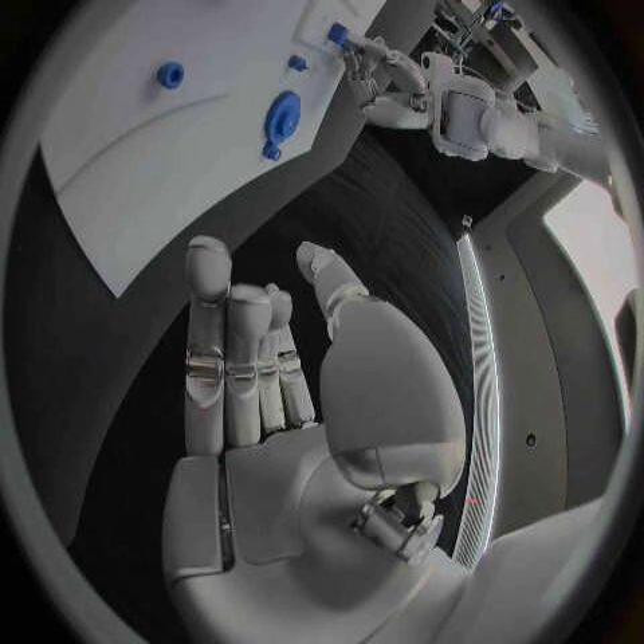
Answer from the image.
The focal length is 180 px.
closer one? the spot at pixel (353, 188) / the spot at pixel (208, 211)
Reply in plain English.
Answer: The spot at pixel (208, 211) is in front.
What's the range from the camera to the spot at pixel (448, 361) in inches? No need to be exact. Reply in plain English.
Answer: The spot at pixel (448, 361) sits about 42 inches away.
quick check: the spot at pixel (285, 167) or the spot at pixel (424, 281) closer to cam? Reply in plain English.
Answer: I'd say the spot at pixel (285, 167).
Out of the spot at pixel (318, 149) and the spot at pixel (208, 222), which is closer in? Reply in plain English.
Answer: I'd say the spot at pixel (208, 222).
what's the real distance the spot at pixel (285, 167) to the spot at pixel (318, 149)
Measure in inches. No need to be exact. Reply in plain English.
Answer: Around 6 inches.
